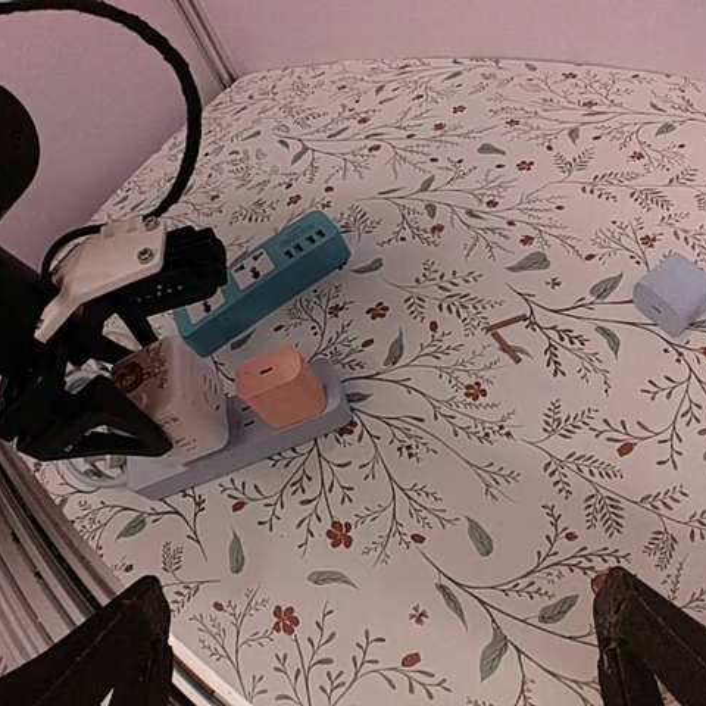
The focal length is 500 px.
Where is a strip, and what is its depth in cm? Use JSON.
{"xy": [249, 446], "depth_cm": 31.8}
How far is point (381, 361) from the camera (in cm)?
35.3
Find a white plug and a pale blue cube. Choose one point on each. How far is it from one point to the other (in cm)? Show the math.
White plug: at (175, 397), depth ~ 26.0 cm
Pale blue cube: at (672, 293), depth ~ 27.9 cm
Gap across the image ~ 30.5 cm
Depth gap = 27.9 - 26.0 = 1.9 cm
Straight-line distance = sqrt(gap across the image**2 + depth gap**2) = sqrt(30.5**2 + 1.9**2) = 30.6 cm
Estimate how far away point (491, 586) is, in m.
0.245
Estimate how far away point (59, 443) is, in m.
0.216
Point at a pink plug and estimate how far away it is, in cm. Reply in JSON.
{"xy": [280, 386], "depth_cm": 28.0}
